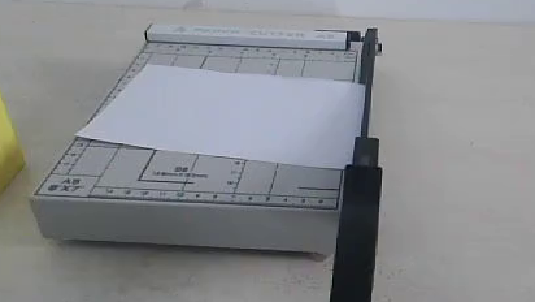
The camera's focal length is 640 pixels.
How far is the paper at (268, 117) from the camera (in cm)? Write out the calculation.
True size ≈ 17.4 cm
Edges: (112, 100), (358, 127)
Apparent size = √((358 − 112)² + (127 − 100)²) = 247 px
Depth = focal length × true size / apparent size = 640 × 17.4 / 247 = 45.1 cm
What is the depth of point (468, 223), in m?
0.407
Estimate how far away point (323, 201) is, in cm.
36.3
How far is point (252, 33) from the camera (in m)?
0.523
